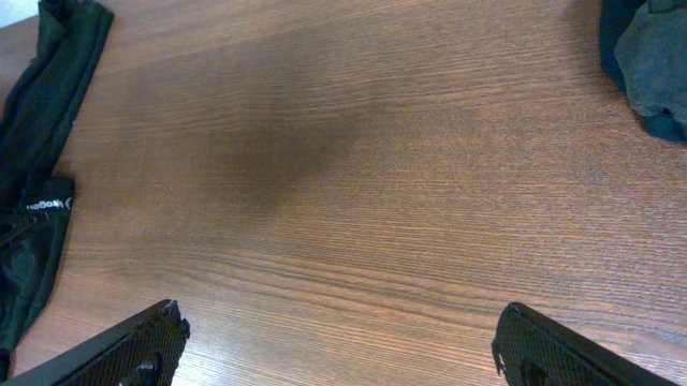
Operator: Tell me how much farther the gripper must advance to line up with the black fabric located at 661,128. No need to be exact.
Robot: About 15 cm.
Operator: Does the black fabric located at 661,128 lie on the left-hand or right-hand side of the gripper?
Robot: My answer: right.
